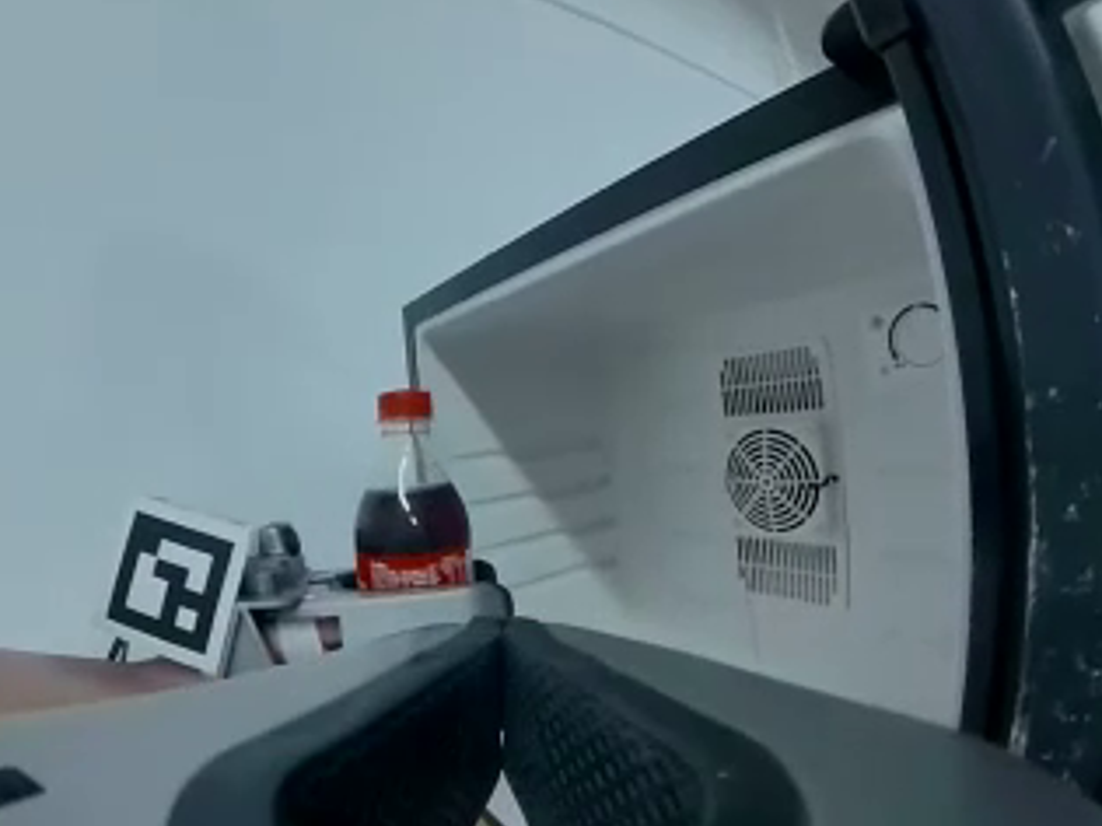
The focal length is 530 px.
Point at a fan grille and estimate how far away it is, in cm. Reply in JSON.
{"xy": [778, 477], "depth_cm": 36.4}
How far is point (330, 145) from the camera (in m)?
0.837
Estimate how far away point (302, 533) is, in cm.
74.5
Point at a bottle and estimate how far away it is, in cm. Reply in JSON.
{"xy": [404, 523], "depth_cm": 25.6}
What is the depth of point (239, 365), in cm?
72.8
